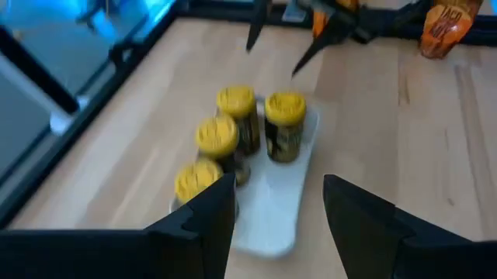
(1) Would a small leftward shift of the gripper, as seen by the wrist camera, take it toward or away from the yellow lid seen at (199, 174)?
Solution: Toward
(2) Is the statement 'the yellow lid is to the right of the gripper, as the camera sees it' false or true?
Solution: False
